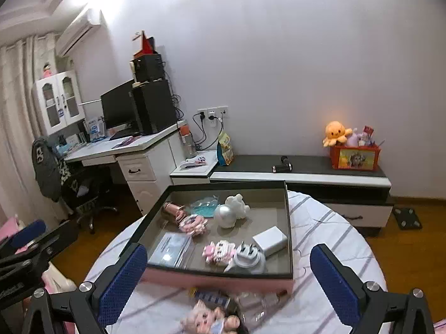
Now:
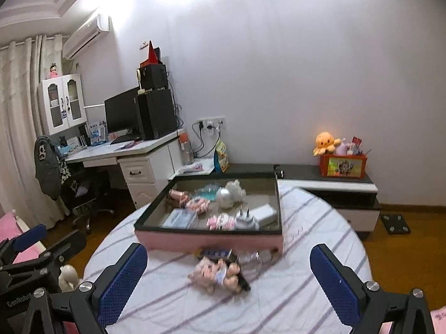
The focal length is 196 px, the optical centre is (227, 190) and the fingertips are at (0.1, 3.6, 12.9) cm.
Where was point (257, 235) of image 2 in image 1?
[262, 278]
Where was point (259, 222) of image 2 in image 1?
[266, 252]
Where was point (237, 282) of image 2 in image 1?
out of view
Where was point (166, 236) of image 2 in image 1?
[157, 272]
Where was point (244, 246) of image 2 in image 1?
[246, 288]
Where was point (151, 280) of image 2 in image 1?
[141, 321]
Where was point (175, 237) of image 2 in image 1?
[166, 274]
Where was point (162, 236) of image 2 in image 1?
[152, 272]
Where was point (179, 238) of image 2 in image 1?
[171, 276]
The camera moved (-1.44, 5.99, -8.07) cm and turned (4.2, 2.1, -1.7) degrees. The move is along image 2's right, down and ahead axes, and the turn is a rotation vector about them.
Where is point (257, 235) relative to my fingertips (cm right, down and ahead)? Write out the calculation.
In image 1: (262, 278)
Lens distortion: too large to triangulate
Depth ≈ 30.3 cm
Right of the camera ≈ 4.9 cm
Down from the camera ≈ 7.0 cm
Offset = (right, down, depth) - fingertips = (4.9, 7.0, 30.3) - (0.1, 3.6, 12.9) = (4.8, 3.4, 17.4) cm
Is that point where the fingertips would close? no
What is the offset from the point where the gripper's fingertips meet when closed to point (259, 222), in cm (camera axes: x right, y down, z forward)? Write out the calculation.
In image 1: (266, 252)
Lens distortion: small
Without the rotation = (266, 252) rotated by (-4.2, -2.1, 1.7) degrees = (257, 269)
Parallax in y = 269 - 222 = 47 px
Pixels from centre = 269 - 190 = 79 px
Depth = (focal length * move down - pixels from centre * move ahead) / parallax = (196 * 5.99 - 79 * (-8.07)) / 47 = (1174.04 - (-637.53)) / 47 = 1811.57 / 47 = 38.5 cm
Right of the camera ≈ 6.5 cm
Down from the camera ≈ 6.3 cm
Offset = (right, down, depth) - fingertips = (6.5, 6.3, 38.5) - (0.1, 3.6, 12.9) = (6.4, 2.7, 25.6) cm
Is that point where the fingertips would close? no
